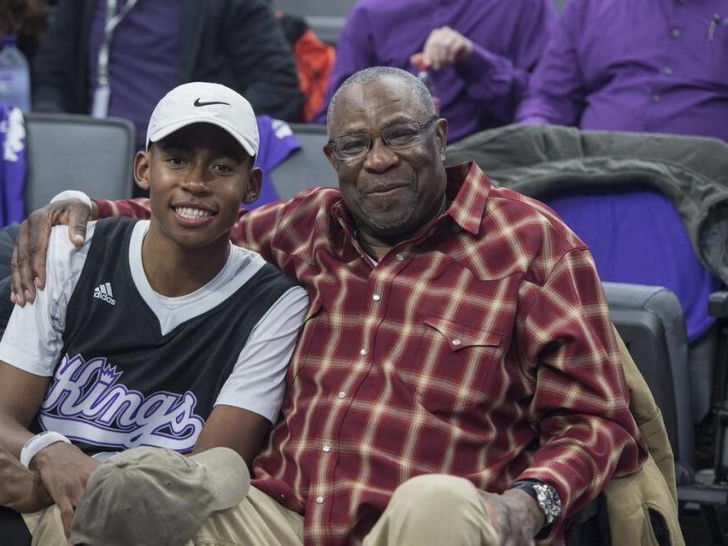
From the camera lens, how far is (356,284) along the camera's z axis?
2613 millimetres

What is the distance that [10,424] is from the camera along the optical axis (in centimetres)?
247

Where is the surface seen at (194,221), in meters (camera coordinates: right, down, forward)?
(-0.35, -0.10, 2.57)

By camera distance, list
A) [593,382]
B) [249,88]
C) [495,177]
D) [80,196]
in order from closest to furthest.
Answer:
[593,382], [80,196], [495,177], [249,88]

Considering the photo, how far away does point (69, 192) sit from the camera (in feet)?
9.41

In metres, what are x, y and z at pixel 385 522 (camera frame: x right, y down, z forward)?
(0.04, 0.40, 2.05)

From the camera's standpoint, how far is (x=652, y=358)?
2.84m

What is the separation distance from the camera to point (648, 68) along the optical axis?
408cm

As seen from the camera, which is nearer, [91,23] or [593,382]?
[593,382]

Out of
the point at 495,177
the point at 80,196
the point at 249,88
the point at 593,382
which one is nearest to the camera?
the point at 593,382

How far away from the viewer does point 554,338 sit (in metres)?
2.39

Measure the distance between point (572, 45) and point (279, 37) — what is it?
3.59 feet

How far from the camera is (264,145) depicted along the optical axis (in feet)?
13.3

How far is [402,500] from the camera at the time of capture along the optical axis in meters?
2.02

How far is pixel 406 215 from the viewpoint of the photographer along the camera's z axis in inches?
103

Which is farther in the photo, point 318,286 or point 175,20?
point 175,20

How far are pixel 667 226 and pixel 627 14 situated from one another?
1021 millimetres

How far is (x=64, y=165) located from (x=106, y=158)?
0.44 ft

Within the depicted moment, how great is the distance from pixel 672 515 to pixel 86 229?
4.39ft

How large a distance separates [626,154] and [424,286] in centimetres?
120

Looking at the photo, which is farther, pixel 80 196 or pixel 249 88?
pixel 249 88

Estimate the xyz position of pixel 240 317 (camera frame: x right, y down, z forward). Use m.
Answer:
(-0.26, 0.09, 2.61)

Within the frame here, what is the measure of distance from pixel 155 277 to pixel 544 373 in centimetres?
84
